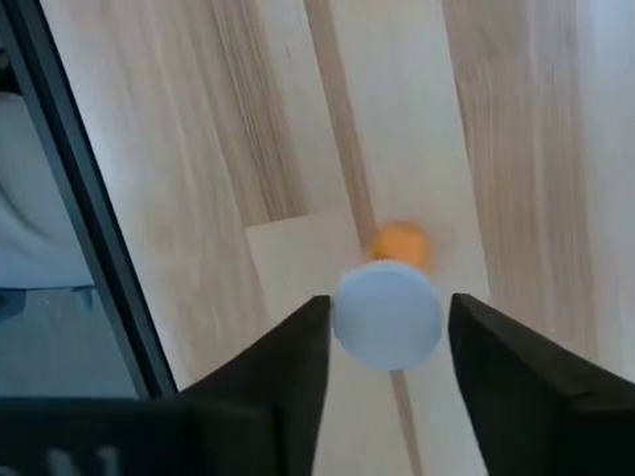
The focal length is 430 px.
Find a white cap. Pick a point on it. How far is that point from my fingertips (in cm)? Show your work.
Where the fingertips would meet: at (392, 312), depth ~ 10.9 cm
White cap: at (388, 310), depth ~ 10.3 cm
Forward = object depth - fingertip depth = 10.3 - 10.9 = -0.6 cm
Right of the fingertips ~ -0.2 cm
Down from the fingertips ~ -0.2 cm
Total distance = sqrt(forward**2 + right**2 + down**2) = sqrt((-0.6)**2 + (-0.2)**2 + (-0.2)**2) = 0.7 cm
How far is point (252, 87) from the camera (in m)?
0.152
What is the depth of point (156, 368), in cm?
19.4
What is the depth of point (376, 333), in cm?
10.5
